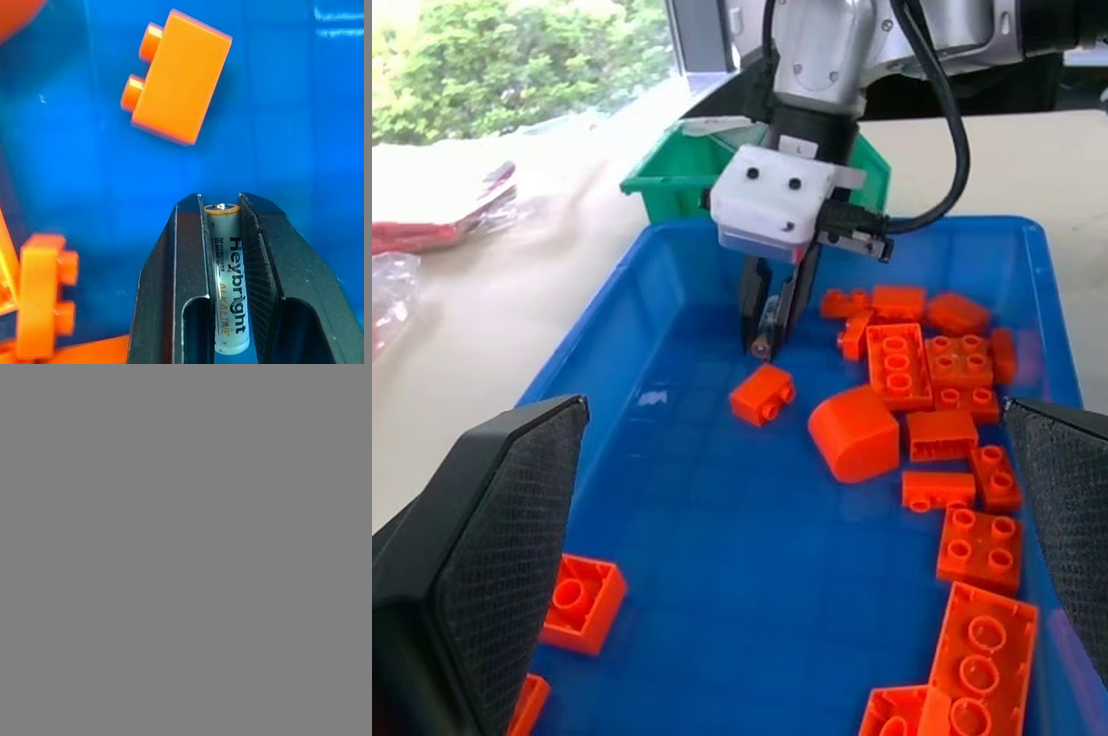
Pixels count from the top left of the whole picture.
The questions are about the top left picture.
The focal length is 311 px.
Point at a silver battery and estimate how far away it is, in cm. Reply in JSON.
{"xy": [228, 280], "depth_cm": 9.2}
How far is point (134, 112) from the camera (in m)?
0.09
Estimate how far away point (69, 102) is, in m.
0.10
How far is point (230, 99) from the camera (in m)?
0.11
